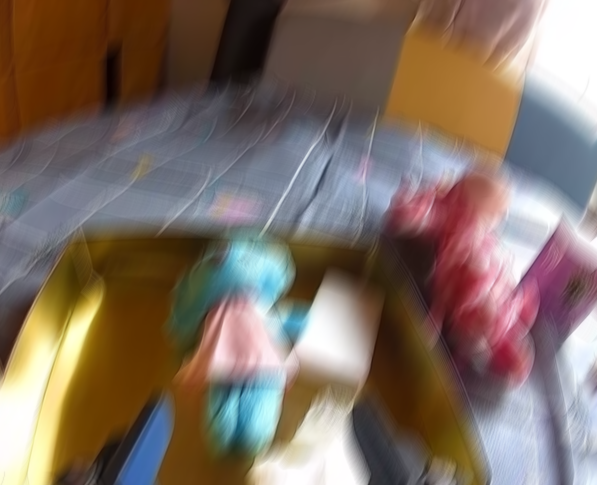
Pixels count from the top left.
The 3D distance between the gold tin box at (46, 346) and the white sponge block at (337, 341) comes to 21.7 centimetres.
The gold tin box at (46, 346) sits 19.3 centimetres from the camera.
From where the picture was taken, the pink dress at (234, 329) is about 21.3 centimetres away.
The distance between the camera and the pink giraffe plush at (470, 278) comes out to 27.6 centimetres.
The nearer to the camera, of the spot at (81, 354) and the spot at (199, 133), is the spot at (81, 354).
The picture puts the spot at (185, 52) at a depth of 120.2 centimetres.
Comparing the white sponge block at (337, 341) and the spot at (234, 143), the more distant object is the spot at (234, 143).
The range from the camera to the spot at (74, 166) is 45.7 centimetres.
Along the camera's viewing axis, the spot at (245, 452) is 18.5 centimetres out.
